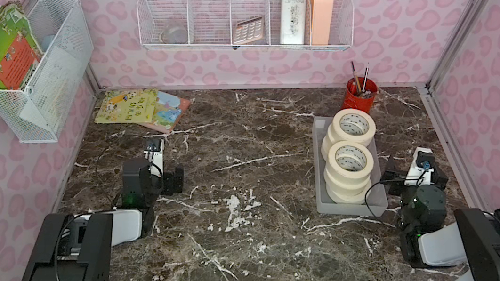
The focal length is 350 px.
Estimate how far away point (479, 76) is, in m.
1.04
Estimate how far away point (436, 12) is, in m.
1.06
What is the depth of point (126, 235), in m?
0.63
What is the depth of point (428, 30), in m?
1.10
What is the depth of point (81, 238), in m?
0.52
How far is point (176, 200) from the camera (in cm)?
96.8
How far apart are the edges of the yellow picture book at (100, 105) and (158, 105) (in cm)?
20.0
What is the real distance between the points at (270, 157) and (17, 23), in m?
0.71
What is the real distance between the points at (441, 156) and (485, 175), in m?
0.13
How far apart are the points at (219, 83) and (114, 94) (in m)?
0.37
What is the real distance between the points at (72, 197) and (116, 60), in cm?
46.7
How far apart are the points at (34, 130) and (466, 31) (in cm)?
120.9
